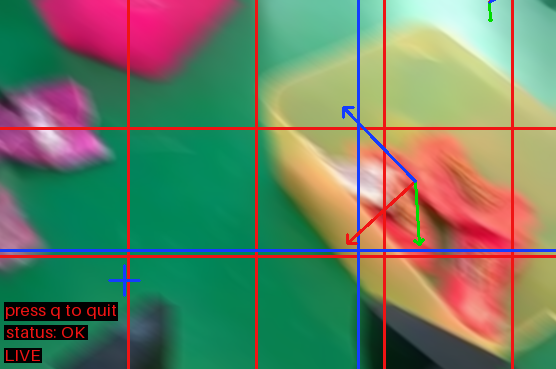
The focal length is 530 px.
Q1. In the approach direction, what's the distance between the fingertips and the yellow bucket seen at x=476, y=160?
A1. 230 mm.

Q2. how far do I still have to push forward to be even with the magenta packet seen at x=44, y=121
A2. 269 mm.

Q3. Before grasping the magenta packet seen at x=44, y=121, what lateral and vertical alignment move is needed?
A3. Left 139 mm / up 4 mm.

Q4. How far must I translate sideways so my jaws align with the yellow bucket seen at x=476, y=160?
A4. Right 142 mm.

